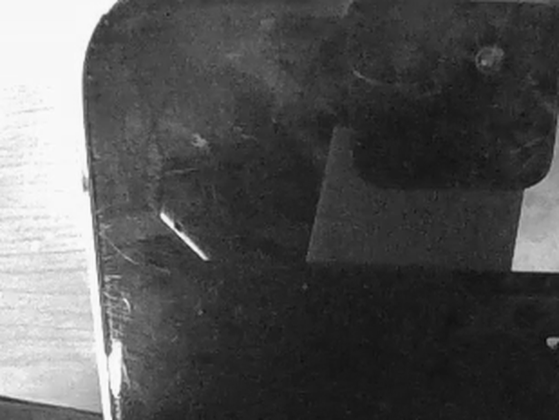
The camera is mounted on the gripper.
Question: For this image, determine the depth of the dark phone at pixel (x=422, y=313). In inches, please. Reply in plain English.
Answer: That's 3.1 inches.

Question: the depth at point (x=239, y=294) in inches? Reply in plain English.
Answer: I'd estimate 3.2 inches.

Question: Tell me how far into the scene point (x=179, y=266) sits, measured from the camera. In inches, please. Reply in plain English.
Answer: Roughly 3.2 inches.

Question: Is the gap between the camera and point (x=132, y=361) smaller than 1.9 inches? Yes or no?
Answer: No.

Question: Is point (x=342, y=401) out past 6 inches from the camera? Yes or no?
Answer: No.

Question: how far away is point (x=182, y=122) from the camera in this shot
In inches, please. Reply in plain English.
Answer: About 3.1 inches from the camera.

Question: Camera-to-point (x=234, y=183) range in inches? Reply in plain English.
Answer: Somewhere near 3.1 inches.

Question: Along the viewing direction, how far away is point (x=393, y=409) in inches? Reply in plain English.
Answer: I'd estimate 3.1 inches.

